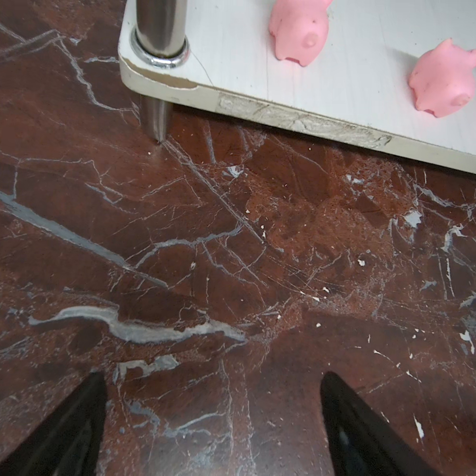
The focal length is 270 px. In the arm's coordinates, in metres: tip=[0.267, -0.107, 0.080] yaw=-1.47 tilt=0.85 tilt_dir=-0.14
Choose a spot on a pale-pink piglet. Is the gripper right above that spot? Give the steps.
Pale-pink piglet: at (298, 25)
Going straight down, the gripper lands at: (181, 370)
Offset right in the picture ≈ 0.042 m
Offset up in the picture ≈ 0.166 m
Picture right, in the arm's axes = (cos(yaw), sin(yaw)) = (cos(-1.47), sin(-1.47)) = (0.101, -0.995)
Picture up, in the arm's axes = (-sin(yaw), cos(yaw)) = (0.995, 0.101)
Move = offset right × picture right + offset up × picture up = 0.042 × (0.101, -0.995) + 0.166 × (0.995, 0.101) = (0.169, -0.025) m
Target = tip + move = (0.267, -0.107) + (0.169, -0.025) = (0.436, -0.132) m
Length of the move = √(0.169² + (-0.025)²) = 0.171 m
Lined up (within 0.02 m)? 0.171 ≥ 0.02, so no
